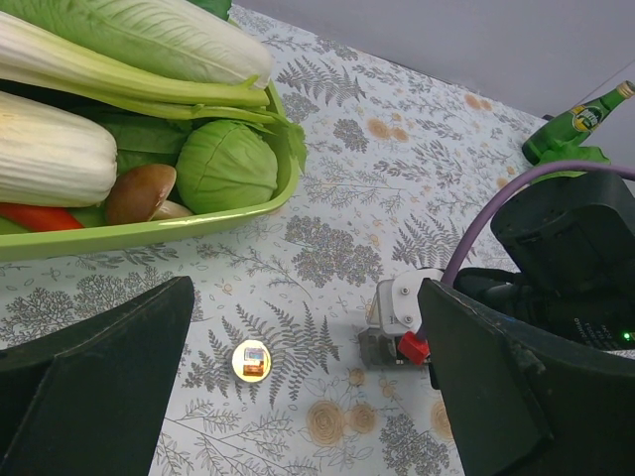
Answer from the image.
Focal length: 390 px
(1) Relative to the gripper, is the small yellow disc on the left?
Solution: yes
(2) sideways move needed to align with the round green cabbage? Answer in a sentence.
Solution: The side-to-side move that centers the gripper on the round green cabbage is 2.9 inches left.
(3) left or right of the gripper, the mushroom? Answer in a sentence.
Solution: From the hand's current position, the mushroom is to the left.
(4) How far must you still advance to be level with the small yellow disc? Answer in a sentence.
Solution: The axial distance from the jaws to the small yellow disc is 2.5 inches.
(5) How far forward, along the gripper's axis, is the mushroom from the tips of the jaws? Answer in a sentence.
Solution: The forward distance from the fingertips along the approach axis to the mushroom is 6.0 inches.
